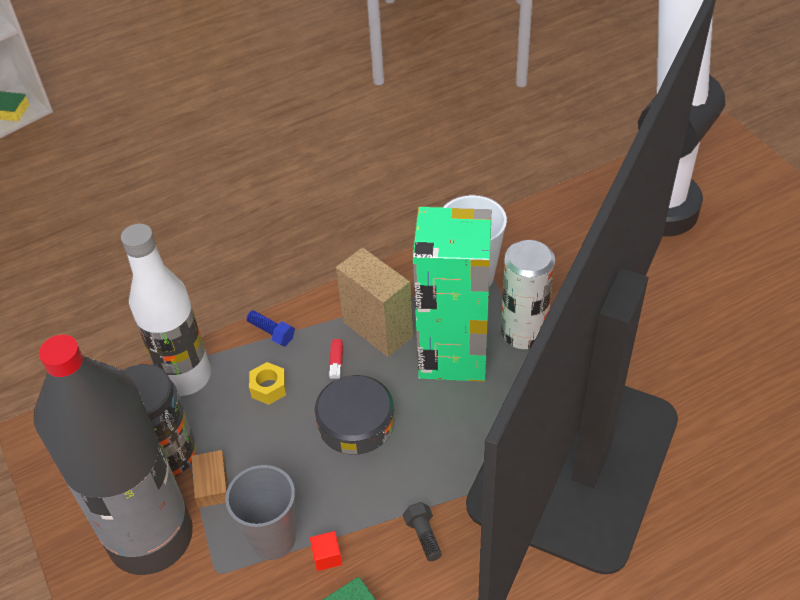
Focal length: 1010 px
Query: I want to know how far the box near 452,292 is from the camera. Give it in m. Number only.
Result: 1.022
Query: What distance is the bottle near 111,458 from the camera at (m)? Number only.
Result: 0.847
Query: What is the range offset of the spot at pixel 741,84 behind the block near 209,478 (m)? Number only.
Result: 1.593
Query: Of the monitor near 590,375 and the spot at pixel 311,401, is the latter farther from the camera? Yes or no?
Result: yes
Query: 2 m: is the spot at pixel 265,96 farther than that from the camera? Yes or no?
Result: yes
